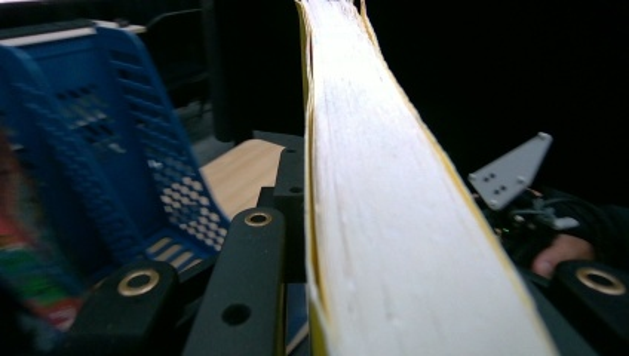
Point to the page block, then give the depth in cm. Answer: (x=371, y=223), 6.7 cm
